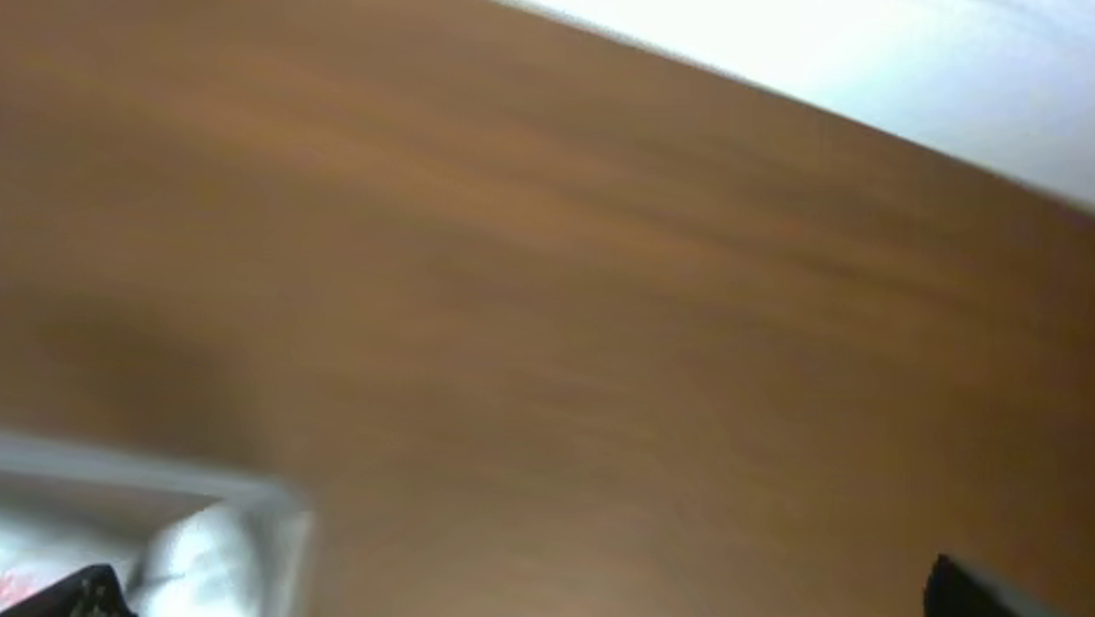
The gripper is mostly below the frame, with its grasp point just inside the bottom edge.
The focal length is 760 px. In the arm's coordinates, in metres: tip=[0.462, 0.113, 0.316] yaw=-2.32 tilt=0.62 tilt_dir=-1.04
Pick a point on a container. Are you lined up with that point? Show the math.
Container: at (26, 510)
Spot straight below the gripper: (377, 490)
Error right in the picture ≈ -0.174 m
Error up in the picture ≈ -0.009 m
Picture right, in the arm's axes = (cos(yaw), sin(yaw)) = (cos(-2.32), sin(-2.32)) = (-0.681, -0.732)
Picture up, in the arm's axes = (-sin(yaw), cos(yaw)) = (0.732, -0.681)
Move = error right × picture right + error up × picture up = -0.174 × (-0.681, -0.732) + (-0.009) × (0.732, -0.681) = (0.112, 0.133) m
New position = tip + move = (0.462, 0.113) + (0.112, 0.133) = (0.574, 0.246) m
Length of the move = √(0.112² + 0.133²) = 0.174 m
Lined up (within 0.02 m)? 0.174 ≥ 0.02, so no
